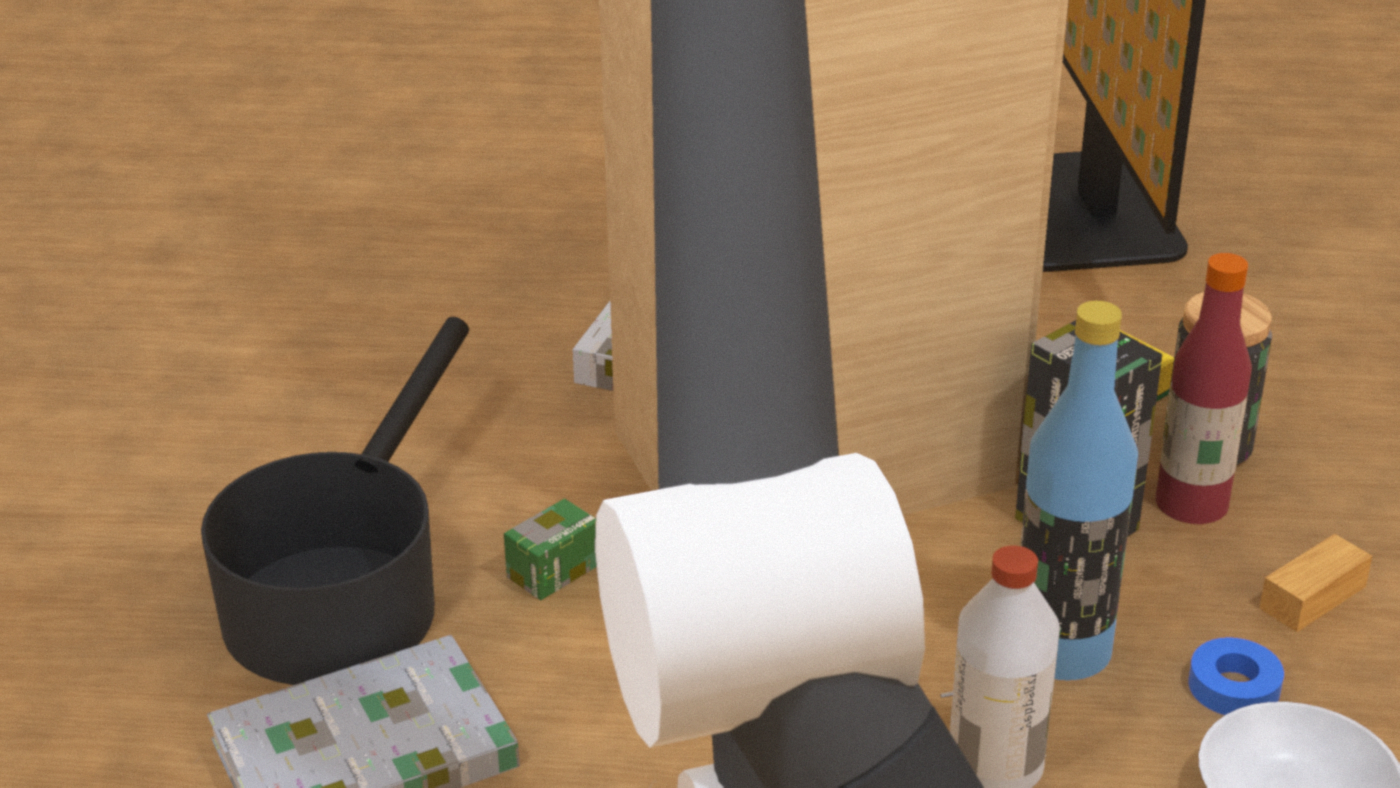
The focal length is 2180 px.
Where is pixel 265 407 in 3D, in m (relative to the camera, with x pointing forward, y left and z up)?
(1.928, 0.384, -0.012)

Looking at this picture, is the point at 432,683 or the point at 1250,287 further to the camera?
the point at 1250,287

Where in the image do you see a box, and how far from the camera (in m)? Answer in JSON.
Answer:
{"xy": [551, 549], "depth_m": 1.689}

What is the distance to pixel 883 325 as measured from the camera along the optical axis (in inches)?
66.00

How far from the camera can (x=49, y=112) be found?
2400mm

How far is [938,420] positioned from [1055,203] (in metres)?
0.521

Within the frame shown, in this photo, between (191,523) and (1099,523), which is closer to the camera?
(1099,523)

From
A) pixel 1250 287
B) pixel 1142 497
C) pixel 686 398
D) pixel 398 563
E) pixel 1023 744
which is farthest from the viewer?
pixel 1250 287

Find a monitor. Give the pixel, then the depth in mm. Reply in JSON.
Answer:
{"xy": [1128, 120], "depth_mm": 1999}

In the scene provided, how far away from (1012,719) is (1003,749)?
2.8 cm

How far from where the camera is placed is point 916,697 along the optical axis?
82.1 cm

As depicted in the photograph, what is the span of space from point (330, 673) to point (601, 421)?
388mm

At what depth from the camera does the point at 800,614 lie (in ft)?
2.580

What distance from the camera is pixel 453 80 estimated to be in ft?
8.059

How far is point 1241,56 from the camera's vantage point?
249.1 centimetres

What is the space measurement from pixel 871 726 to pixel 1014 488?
1040 mm

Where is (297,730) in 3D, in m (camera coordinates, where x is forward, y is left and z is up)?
(1.553, 0.287, -0.240)

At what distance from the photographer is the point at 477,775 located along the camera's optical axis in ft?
5.056

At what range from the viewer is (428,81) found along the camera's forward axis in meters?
2.455
